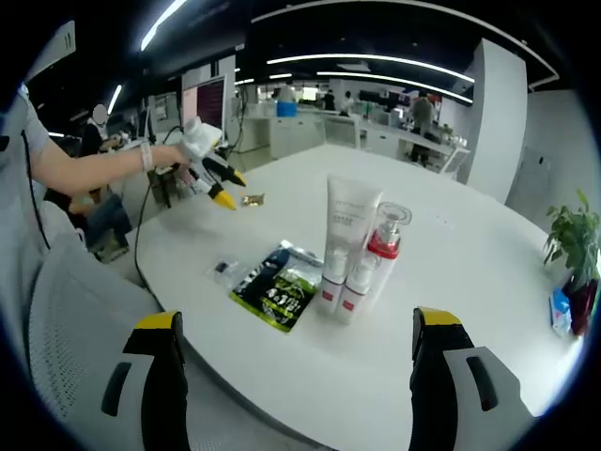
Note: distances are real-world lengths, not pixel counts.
pixel (310,140) to pixel (332,301) dist:
251.8 cm
distance to pixel (285,219) minus distance to pixel (332,301):
23.5 cm
closest between pixel (246,320) and pixel (305,200):
Pixel (246,320)
